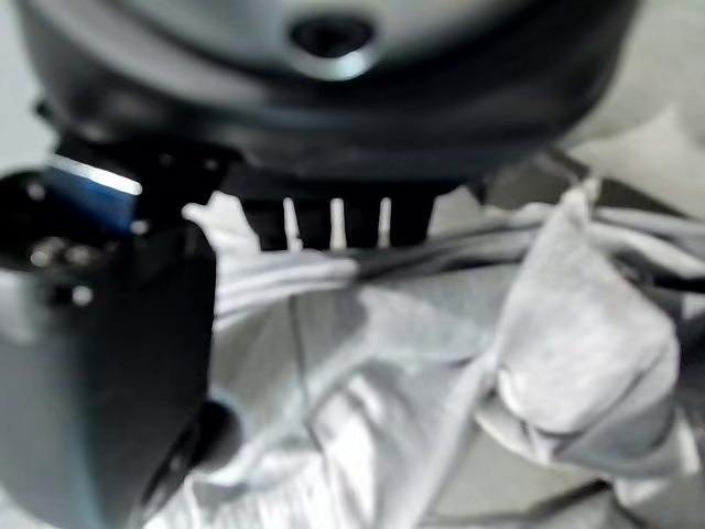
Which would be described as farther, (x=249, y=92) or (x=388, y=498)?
(x=388, y=498)

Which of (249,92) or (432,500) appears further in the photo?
(432,500)

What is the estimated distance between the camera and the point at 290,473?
10.9 centimetres

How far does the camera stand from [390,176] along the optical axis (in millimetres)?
74

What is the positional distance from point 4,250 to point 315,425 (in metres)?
0.090

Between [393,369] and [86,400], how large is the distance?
0.081m

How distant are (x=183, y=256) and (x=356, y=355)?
62mm

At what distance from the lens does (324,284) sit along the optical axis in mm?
108

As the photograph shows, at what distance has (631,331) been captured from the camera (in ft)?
0.280

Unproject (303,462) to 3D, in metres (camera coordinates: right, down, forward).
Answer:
(-0.016, 0.061, 0.108)

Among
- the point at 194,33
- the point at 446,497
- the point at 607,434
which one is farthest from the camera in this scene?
the point at 446,497

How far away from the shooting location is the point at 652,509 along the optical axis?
0.335ft

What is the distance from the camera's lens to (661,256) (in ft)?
0.300

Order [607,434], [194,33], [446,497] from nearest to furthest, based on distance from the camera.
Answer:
[194,33] < [607,434] < [446,497]

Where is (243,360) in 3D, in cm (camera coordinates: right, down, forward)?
(-3.1, 2.5, 9.6)

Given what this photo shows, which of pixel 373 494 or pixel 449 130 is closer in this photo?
pixel 449 130

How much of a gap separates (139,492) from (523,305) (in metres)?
0.104

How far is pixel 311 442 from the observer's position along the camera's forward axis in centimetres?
10.8

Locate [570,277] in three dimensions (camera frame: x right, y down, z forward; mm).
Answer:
(58, 0, 89)

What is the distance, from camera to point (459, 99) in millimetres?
51

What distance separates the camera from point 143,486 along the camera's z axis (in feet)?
0.227

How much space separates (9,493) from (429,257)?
109 mm

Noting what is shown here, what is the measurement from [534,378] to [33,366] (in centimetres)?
11.6
